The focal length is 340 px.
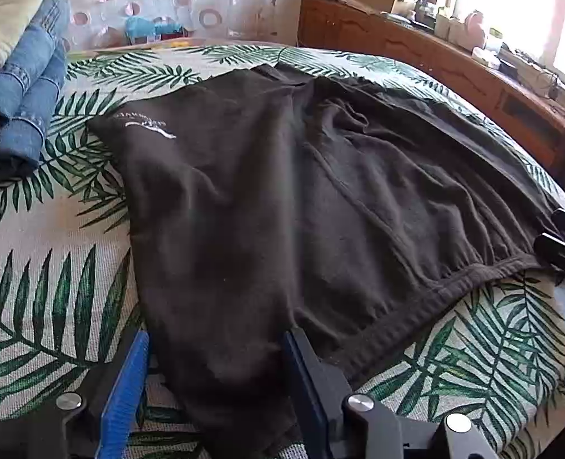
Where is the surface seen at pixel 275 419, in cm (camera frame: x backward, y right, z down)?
(-10.2, 0.0, 6.3)

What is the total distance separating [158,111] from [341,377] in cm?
21.4

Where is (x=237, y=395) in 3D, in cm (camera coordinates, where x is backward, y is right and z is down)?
(-10.5, -1.3, 5.5)

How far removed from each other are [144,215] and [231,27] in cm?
209.2

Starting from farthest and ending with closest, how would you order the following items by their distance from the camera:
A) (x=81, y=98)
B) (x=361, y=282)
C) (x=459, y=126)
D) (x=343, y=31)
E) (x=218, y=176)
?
(x=343, y=31)
(x=459, y=126)
(x=81, y=98)
(x=218, y=176)
(x=361, y=282)

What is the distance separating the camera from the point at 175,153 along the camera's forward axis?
0.628 feet

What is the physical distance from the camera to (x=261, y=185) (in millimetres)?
178

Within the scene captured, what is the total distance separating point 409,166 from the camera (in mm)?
230

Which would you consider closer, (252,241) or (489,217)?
(252,241)

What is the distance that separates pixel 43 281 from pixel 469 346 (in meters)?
0.20

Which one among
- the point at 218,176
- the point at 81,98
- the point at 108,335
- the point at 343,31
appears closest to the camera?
the point at 108,335

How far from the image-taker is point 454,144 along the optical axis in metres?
0.26

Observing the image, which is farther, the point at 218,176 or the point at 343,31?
the point at 343,31

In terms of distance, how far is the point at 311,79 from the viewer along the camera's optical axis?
28.4cm

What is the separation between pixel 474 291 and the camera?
6.77 inches

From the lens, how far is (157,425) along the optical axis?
0.10 meters

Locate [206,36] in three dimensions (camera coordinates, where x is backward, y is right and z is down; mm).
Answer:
(-1805, -398, -1173)

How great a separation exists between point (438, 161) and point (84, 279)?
0.25 m

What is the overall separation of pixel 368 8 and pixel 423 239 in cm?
185.9

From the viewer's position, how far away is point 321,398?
7.8 centimetres

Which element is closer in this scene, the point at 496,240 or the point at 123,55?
the point at 496,240

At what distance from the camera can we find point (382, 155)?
0.23 metres

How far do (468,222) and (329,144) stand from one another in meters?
0.11
